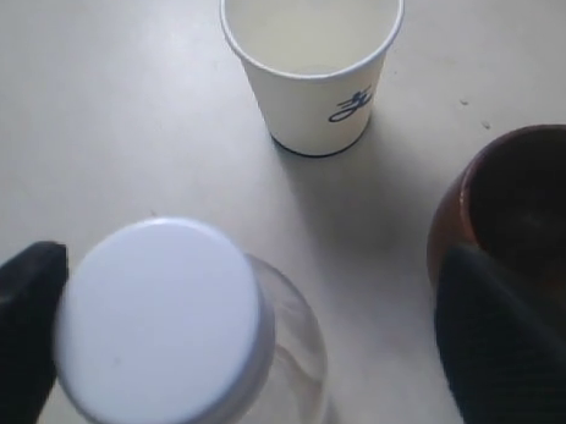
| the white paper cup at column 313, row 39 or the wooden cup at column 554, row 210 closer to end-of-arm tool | the wooden cup |
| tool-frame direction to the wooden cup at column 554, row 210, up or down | down |
